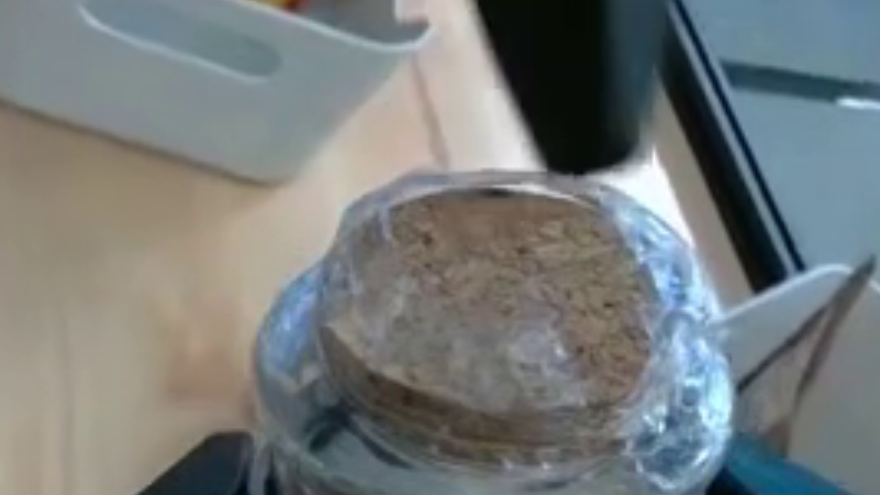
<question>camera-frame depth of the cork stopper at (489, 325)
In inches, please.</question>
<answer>The camera is separated from the cork stopper at (489, 325) by 3.2 inches.</answer>
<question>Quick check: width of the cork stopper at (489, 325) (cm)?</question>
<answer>The estimated width of the cork stopper at (489, 325) is 2.5 centimeters.</answer>
